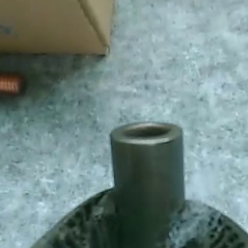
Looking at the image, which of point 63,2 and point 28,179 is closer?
point 63,2

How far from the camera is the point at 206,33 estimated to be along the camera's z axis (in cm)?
18.9

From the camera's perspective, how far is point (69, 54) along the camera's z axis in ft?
0.66

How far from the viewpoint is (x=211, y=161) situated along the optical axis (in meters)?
0.17

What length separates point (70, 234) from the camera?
10.6 centimetres

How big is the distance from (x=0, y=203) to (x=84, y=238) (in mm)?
92

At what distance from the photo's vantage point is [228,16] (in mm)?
189

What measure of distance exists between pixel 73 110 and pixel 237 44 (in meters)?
0.08

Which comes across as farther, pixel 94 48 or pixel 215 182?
pixel 94 48

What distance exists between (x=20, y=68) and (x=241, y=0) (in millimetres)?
104

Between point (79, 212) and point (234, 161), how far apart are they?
80 millimetres

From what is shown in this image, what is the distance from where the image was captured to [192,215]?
11.2cm

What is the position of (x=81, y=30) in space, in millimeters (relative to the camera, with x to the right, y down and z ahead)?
(-17, -37, 176)

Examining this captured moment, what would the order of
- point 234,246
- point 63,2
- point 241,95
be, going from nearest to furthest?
point 234,246
point 63,2
point 241,95

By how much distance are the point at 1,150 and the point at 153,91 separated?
69 millimetres

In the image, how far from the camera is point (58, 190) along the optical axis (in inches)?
7.24

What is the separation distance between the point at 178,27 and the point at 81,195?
8.4 cm

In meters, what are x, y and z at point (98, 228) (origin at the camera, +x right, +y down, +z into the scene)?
(-0.006, 0.026, 0.111)

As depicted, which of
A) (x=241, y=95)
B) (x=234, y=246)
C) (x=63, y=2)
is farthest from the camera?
(x=241, y=95)

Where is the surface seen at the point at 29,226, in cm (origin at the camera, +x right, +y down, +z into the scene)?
(-3.8, 4.1, 18.2)

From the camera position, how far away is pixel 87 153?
7.30 inches

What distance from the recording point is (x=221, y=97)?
0.18 metres
